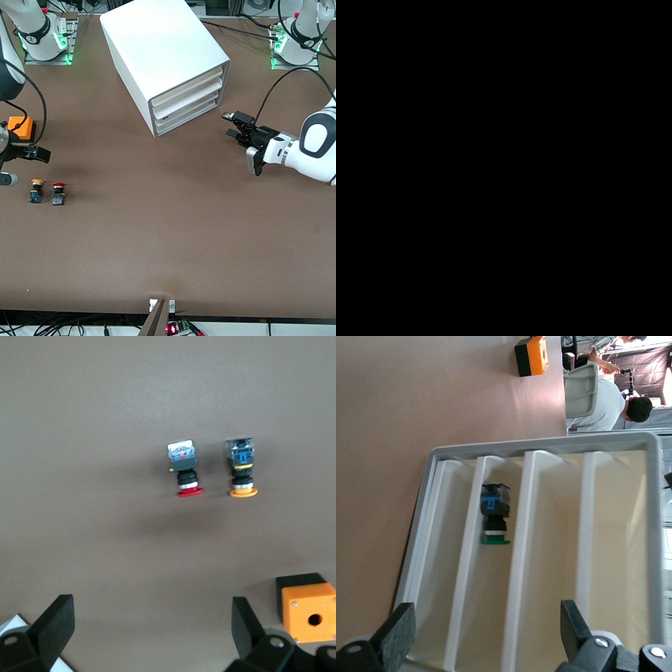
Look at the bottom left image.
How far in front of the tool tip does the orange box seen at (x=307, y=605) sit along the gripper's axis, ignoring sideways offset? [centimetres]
Around 21.2 cm.
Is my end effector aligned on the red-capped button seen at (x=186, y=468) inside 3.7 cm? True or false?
False.
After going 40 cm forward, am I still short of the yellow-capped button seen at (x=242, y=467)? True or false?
False.
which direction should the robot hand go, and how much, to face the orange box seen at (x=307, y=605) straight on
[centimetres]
Right 20.7 cm; down 11.1 cm.
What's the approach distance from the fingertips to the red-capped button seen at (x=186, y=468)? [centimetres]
Around 22.1 cm.
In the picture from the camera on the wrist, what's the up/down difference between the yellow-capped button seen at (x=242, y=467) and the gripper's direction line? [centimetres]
Up 8.7 cm.
